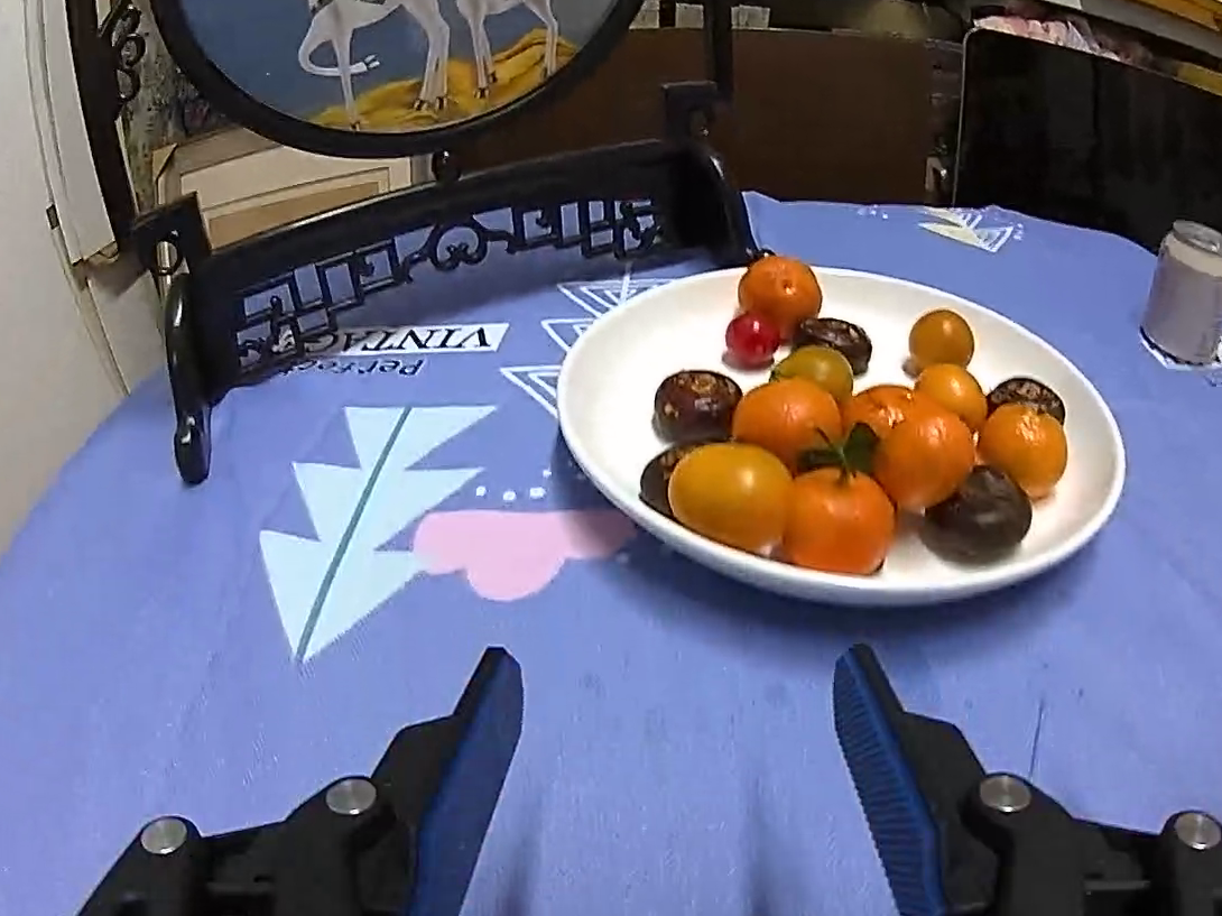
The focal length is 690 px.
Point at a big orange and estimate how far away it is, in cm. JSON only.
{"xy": [844, 520], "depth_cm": 22.4}
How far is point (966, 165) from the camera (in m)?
0.961
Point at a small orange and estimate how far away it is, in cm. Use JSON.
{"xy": [776, 288], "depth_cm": 35.3}
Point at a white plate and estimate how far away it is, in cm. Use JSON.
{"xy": [669, 329], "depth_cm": 36.2}
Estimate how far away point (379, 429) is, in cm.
32.8
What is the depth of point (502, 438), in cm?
32.1
